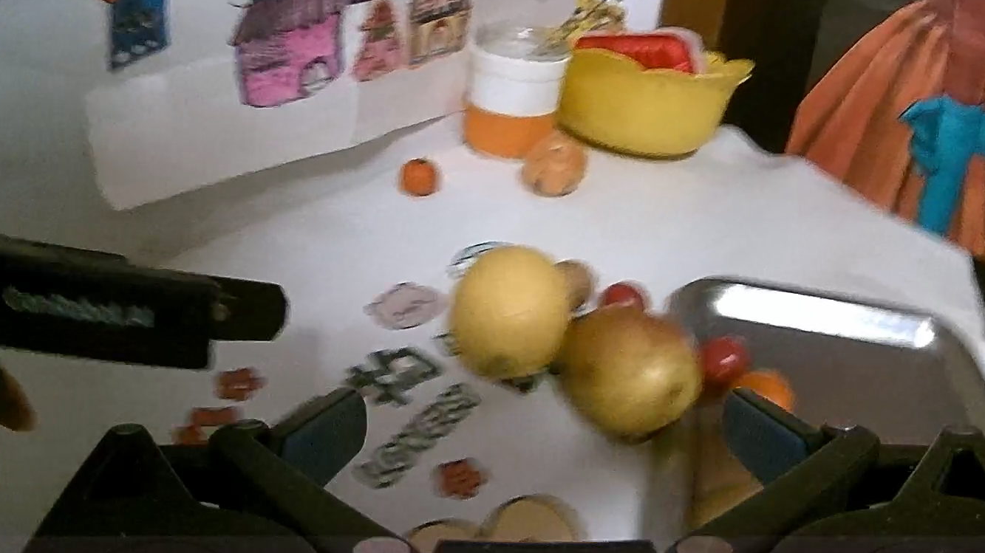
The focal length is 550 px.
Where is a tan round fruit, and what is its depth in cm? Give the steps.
Position in the image: (510, 305)
Edge pixels: (499, 248), (519, 377)
Apparent size = √((519 - 499)² + (377 - 248)²) = 131 px
Physical size ≈ 5.6 cm
Depth = focal length × physical size / apparent size = 550 × 5.6 / 131 = 23.5 cm
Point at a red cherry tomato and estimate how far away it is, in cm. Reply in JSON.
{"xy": [724, 355], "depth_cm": 25.5}
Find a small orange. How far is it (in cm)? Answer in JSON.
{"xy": [778, 385], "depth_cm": 22.1}
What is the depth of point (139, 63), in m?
0.216
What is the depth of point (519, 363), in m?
0.224
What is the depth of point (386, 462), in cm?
19.7
